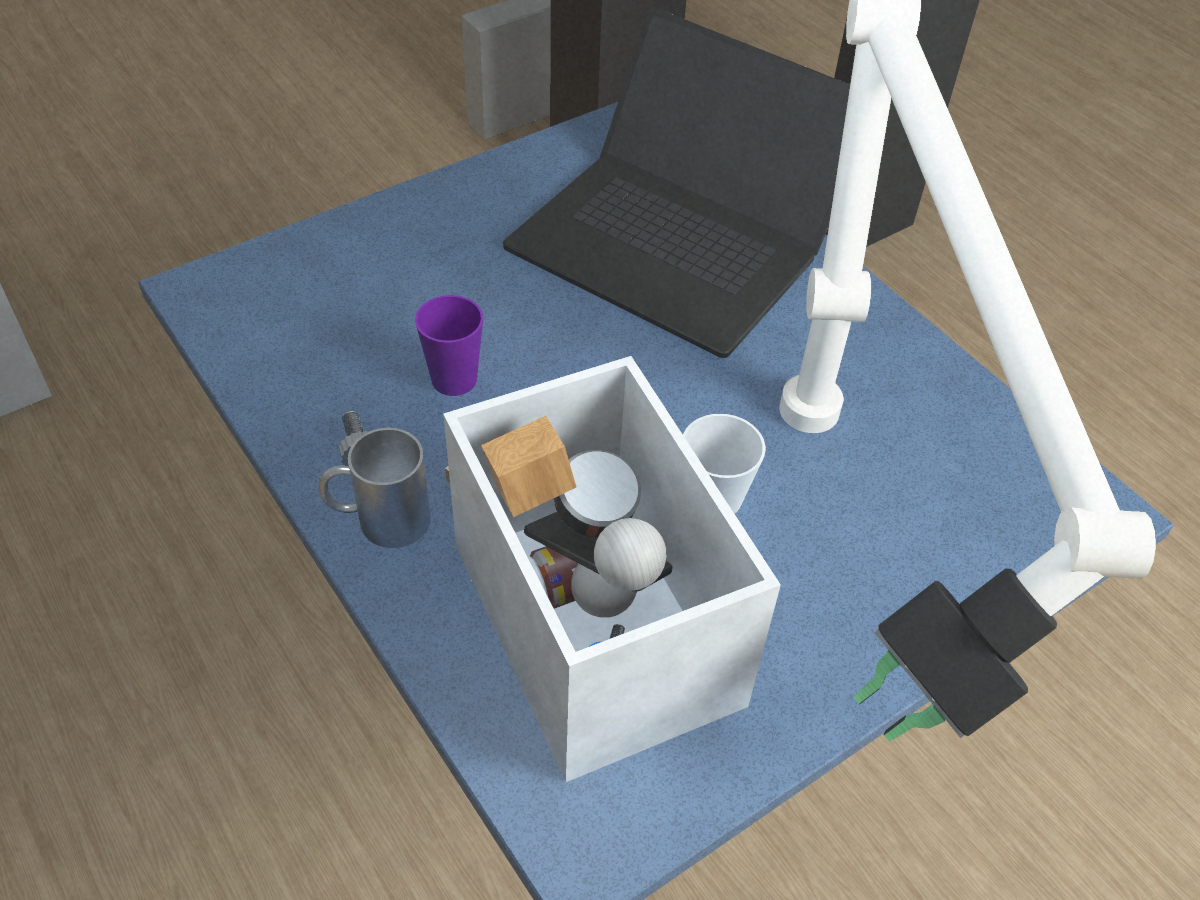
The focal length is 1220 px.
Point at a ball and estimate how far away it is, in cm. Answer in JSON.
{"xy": [630, 554], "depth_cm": 109.8}
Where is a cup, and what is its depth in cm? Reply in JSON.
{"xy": [451, 356], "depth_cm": 141.3}
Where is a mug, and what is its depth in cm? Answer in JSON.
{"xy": [389, 502], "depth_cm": 126.9}
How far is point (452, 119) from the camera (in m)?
3.087
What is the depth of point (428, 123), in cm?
307.3
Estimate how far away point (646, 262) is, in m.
1.629
